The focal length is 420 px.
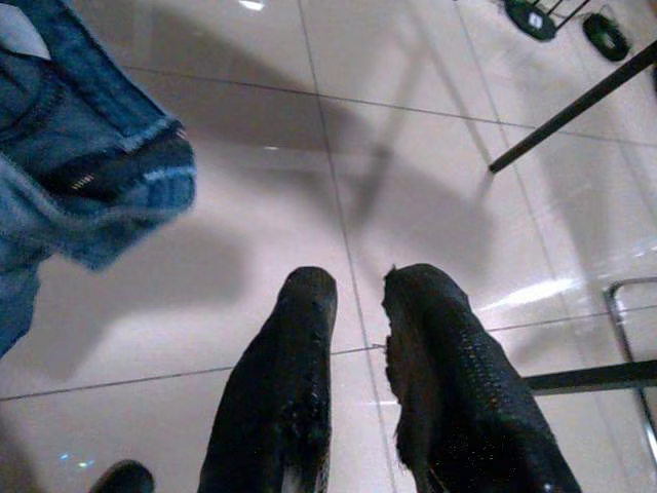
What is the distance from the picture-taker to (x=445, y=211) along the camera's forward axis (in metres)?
0.947

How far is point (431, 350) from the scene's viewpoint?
0.218 ft

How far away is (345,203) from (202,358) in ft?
1.366

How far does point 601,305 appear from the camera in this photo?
3.336 ft

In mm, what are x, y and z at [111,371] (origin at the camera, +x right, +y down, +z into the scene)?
(-313, 192, 588)

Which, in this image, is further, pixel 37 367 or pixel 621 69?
pixel 621 69

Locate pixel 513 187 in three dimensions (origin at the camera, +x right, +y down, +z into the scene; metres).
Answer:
(0.490, -0.135, 1.062)

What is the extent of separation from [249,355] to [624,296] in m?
1.273

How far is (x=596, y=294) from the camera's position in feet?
3.368

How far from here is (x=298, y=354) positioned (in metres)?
0.067

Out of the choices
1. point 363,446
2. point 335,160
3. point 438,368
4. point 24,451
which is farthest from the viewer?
point 335,160

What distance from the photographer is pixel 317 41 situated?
99.1 centimetres

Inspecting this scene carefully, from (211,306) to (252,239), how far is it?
0.149 m

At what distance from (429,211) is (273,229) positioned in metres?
0.370

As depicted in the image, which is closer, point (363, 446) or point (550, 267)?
point (363, 446)

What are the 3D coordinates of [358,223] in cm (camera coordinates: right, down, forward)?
(6.7, -3.3, 85.5)

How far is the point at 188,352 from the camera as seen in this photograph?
635 mm

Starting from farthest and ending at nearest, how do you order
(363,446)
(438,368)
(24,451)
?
(363,446), (24,451), (438,368)

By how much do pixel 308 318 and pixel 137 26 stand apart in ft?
3.205

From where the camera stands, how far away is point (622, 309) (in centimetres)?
103.4

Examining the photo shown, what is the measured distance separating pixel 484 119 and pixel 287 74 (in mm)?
553

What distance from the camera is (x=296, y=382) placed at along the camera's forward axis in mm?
63

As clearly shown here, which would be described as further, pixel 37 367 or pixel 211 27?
pixel 211 27
